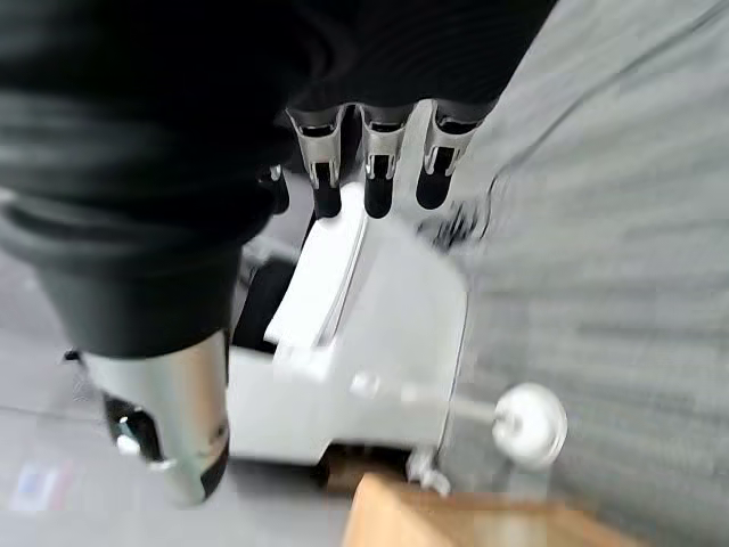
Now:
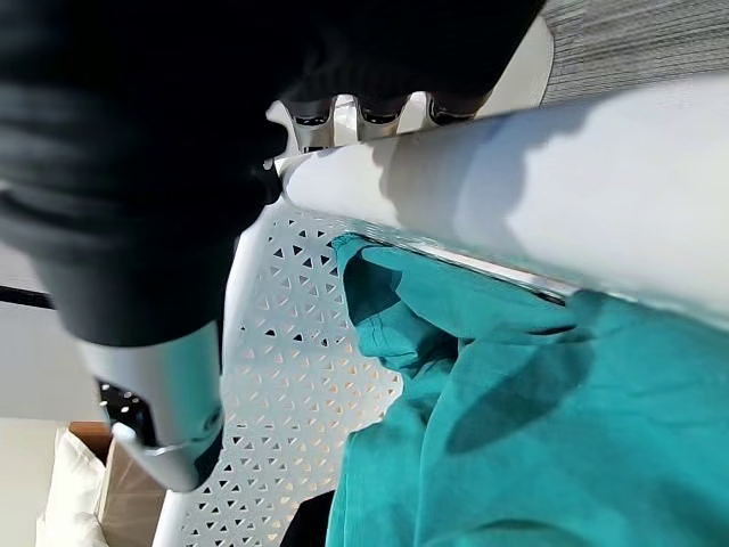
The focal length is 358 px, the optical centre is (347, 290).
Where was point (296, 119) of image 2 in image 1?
on the gripper
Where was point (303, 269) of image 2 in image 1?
out of view
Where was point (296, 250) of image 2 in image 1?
out of view
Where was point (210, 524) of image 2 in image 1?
out of view
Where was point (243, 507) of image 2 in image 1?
out of view
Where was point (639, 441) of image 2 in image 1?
out of view
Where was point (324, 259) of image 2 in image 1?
out of view
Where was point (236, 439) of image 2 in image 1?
out of view
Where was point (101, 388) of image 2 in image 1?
on the gripper
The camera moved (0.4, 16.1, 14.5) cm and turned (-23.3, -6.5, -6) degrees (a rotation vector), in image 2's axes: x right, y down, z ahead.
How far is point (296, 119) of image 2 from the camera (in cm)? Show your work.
Same point in image 1: it moves with the camera, so can't triangulate
Depth by eye ≈ 11.7 cm
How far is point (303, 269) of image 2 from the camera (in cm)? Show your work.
Same point in image 1: out of view, so can't triangulate
Depth by eye ≈ 19.1 cm
